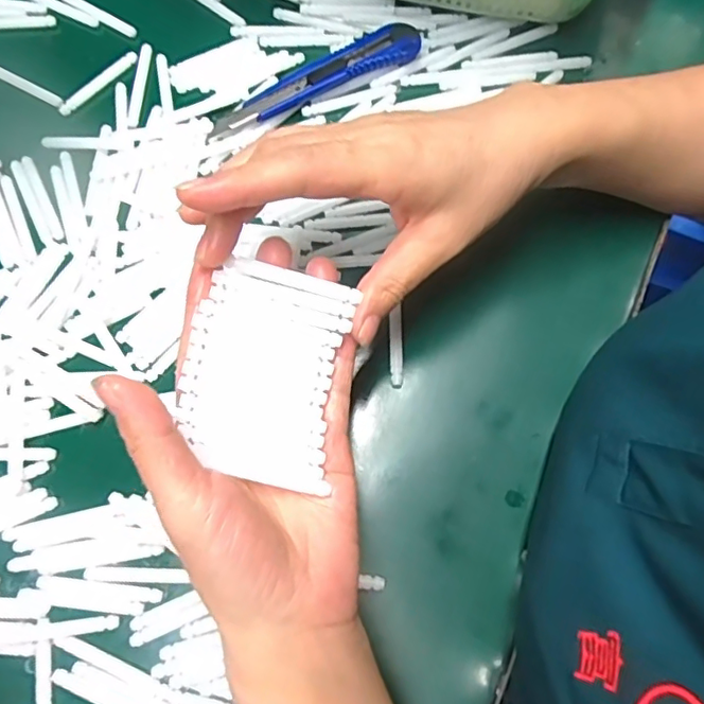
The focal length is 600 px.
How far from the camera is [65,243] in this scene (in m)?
0.337

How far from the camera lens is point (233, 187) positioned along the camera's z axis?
0.204 metres

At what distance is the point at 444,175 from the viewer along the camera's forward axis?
0.232 metres

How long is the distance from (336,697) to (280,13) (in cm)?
38.3

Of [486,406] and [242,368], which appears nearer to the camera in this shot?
[242,368]

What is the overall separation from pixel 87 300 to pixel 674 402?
0.286 metres

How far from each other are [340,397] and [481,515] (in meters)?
0.099

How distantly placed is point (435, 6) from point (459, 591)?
342 mm

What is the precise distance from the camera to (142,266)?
331mm

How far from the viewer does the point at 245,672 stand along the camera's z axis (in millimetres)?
214

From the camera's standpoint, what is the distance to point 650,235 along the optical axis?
0.337 metres

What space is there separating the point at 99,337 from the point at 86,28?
0.213 m

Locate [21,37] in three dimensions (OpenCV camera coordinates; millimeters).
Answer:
(-210, -200, 381)

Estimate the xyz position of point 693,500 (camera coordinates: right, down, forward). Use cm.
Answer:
(11.5, 5.0, 20.1)

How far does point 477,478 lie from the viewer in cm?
30.0

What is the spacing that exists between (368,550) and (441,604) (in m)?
0.043

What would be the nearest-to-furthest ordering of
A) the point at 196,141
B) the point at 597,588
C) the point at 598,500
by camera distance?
the point at 597,588 < the point at 598,500 < the point at 196,141

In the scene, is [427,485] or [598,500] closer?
[598,500]

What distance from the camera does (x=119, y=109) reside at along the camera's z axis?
362 mm

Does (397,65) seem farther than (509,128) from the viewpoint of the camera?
Yes

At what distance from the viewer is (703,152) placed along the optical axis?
0.948ft

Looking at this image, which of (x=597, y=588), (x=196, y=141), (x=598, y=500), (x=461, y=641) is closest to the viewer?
(x=597, y=588)

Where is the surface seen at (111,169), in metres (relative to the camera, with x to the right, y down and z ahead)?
(-0.138, -0.105, 0.345)
